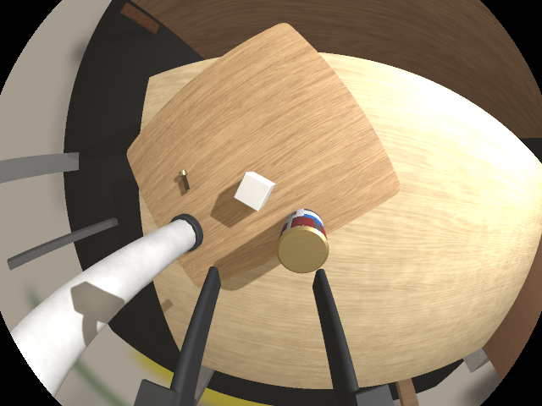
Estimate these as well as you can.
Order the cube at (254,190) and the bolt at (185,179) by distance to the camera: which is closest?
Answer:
The cube.
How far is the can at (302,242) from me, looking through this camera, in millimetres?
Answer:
235 millimetres.
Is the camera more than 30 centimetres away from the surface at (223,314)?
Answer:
Yep.
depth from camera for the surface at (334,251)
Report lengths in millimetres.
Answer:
344 millimetres.
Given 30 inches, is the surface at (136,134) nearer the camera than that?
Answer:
Nope.
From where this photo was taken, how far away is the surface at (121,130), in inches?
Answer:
54 inches.
